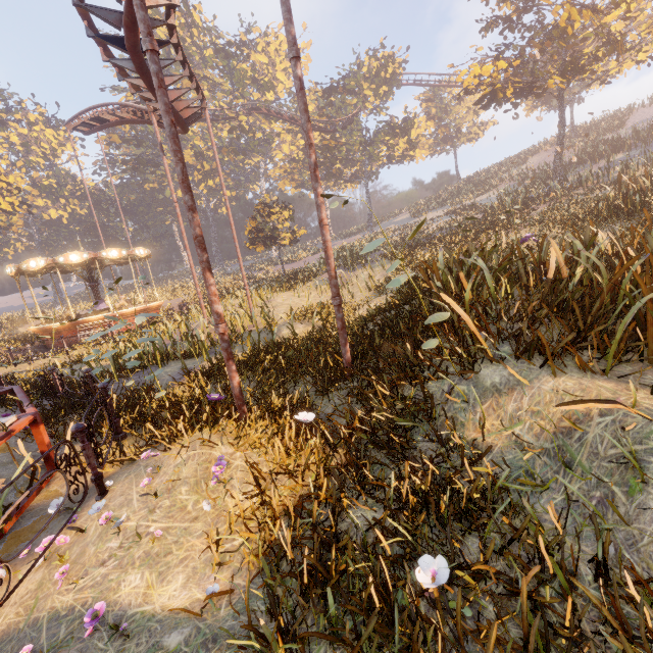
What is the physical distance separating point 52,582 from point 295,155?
2166 inches

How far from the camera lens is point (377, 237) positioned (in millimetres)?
34531

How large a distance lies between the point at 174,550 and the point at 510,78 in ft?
90.4

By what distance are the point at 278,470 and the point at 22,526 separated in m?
3.71

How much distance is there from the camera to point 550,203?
1881cm

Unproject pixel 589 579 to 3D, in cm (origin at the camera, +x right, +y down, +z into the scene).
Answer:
(185, 178, 230)

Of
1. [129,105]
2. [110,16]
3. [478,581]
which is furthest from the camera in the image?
[129,105]

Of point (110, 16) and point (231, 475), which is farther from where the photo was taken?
point (110, 16)

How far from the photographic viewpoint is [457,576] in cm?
246

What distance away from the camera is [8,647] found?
2.87 meters

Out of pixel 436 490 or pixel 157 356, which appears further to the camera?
pixel 157 356

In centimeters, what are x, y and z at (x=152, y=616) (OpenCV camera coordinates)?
(-153, 256, 288)

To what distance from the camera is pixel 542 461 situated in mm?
2984

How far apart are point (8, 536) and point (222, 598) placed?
3.53 metres

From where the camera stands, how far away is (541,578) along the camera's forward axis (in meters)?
2.25

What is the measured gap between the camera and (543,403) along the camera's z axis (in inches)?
123

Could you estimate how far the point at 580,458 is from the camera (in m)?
2.75

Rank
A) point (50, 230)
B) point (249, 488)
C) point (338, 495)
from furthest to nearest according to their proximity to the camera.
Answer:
point (50, 230), point (249, 488), point (338, 495)

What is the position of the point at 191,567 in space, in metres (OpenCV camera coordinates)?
(-1.36, 2.43, 3.28)

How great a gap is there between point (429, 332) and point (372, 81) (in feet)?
142

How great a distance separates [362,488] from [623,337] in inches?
122

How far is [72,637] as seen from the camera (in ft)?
9.27

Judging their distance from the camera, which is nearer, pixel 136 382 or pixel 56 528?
pixel 56 528
